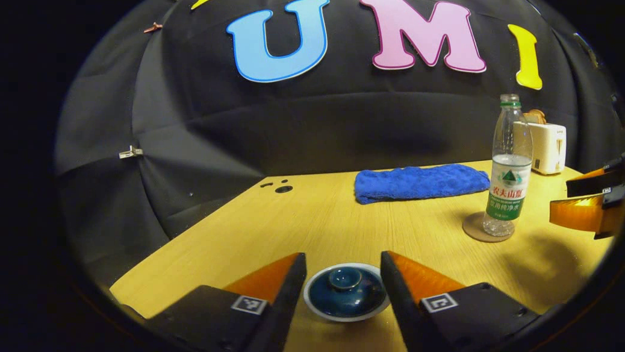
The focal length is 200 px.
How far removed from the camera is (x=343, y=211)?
381 millimetres

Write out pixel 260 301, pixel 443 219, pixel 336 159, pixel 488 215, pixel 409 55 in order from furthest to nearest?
pixel 336 159, pixel 409 55, pixel 443 219, pixel 488 215, pixel 260 301

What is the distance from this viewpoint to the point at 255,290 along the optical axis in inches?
3.47

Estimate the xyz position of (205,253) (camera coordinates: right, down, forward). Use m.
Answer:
(-0.203, 0.162, 0.287)

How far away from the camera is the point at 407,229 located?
273 millimetres

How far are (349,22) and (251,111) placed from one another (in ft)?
1.399

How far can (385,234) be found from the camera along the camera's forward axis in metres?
0.280

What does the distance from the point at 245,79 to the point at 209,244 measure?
1.693 ft

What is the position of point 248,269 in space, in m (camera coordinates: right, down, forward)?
(-0.101, 0.160, 0.248)

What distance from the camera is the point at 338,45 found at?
402 millimetres

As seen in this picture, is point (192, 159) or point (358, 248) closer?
point (358, 248)

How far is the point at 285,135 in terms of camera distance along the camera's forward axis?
0.578 m

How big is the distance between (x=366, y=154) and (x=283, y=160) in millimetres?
272

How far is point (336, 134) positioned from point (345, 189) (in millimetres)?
189

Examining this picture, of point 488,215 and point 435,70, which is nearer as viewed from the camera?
point 488,215

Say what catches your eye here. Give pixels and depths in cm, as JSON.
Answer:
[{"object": "lidded teacup", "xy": [346, 292], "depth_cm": 11.9}]

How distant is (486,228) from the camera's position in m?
0.191

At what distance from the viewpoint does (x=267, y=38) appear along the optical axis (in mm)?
414
